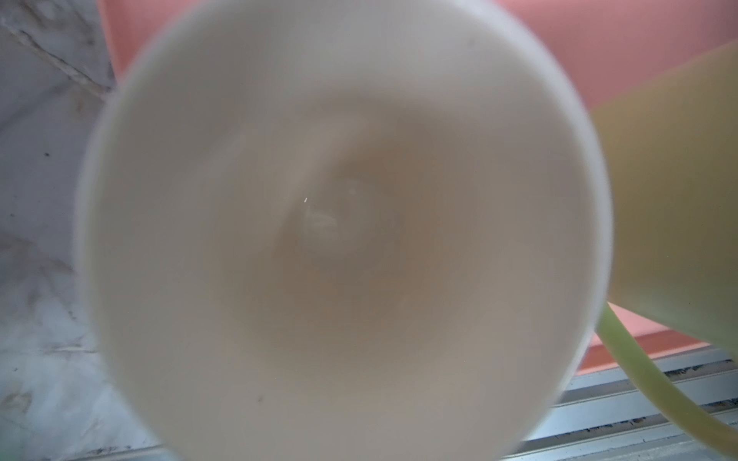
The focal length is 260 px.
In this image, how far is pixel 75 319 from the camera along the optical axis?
13.8 cm

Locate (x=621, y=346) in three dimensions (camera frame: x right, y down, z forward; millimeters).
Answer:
(111, 41, 111)

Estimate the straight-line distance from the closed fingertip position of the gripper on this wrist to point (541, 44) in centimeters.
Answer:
18.1

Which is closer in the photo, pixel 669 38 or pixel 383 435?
pixel 383 435

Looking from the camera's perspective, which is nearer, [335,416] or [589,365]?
[335,416]

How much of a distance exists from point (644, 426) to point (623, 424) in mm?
18

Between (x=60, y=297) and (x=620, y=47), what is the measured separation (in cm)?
32.4

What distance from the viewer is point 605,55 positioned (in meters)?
0.141

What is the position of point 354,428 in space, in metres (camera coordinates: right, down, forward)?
(-0.002, 0.038, 0.057)

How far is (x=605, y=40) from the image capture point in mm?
140

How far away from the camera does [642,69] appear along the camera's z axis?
14.4 centimetres

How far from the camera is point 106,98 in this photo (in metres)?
0.125

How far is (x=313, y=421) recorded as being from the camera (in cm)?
5.6

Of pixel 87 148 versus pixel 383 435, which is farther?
pixel 87 148

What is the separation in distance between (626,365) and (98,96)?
26.4 centimetres

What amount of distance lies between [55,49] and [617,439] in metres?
0.391

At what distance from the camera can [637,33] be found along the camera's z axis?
0.463ft

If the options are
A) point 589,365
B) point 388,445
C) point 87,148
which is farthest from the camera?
point 589,365

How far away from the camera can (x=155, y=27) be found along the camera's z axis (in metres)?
0.120

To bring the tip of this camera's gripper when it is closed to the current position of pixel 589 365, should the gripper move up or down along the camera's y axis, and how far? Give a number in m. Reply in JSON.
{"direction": "down", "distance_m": 0.020}

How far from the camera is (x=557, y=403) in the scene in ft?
0.576

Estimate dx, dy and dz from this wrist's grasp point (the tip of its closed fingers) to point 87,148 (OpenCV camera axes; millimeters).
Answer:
(-135, -95, 34)

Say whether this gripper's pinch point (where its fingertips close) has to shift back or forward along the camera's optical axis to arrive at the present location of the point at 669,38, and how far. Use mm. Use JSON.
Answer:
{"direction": "forward", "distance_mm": 49}

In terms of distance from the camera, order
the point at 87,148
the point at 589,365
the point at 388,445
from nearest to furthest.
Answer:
the point at 388,445, the point at 87,148, the point at 589,365

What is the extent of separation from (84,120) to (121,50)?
4.0 centimetres

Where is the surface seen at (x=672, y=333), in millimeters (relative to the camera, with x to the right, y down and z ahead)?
(201, 55, 169)

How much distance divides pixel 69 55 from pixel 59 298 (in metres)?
0.112
